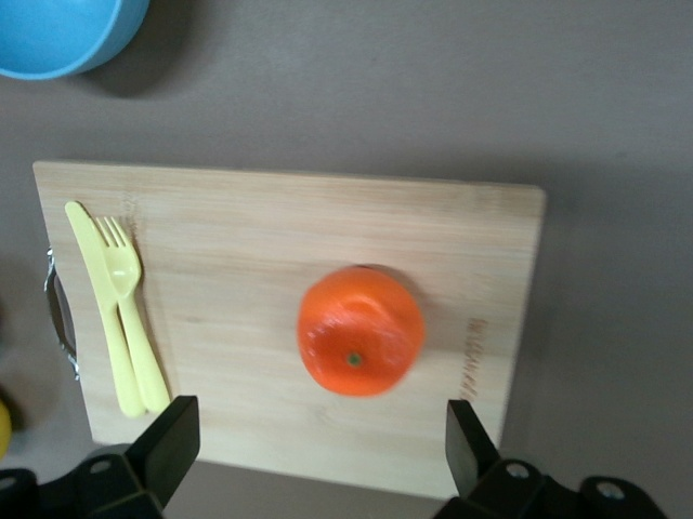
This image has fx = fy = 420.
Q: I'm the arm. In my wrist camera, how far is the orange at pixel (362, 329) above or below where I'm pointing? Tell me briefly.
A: Jog 2 cm up.
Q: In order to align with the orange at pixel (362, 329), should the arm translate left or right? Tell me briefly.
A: Right, as far as I can tell.
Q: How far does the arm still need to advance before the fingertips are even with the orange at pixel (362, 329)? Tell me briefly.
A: 6 cm more.
